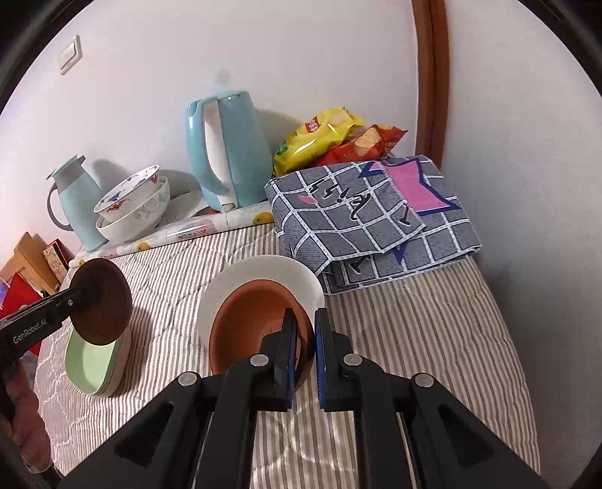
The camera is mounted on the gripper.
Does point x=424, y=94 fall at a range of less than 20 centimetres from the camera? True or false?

False

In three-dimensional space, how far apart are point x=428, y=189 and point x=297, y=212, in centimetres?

Approx. 19.3 centimetres

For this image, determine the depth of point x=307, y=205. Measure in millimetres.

Approx. 292 millimetres

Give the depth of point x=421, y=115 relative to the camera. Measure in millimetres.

Approx. 415 millimetres

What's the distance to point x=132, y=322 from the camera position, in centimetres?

Approx. 26.6 centimetres

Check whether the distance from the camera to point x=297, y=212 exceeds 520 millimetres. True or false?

False

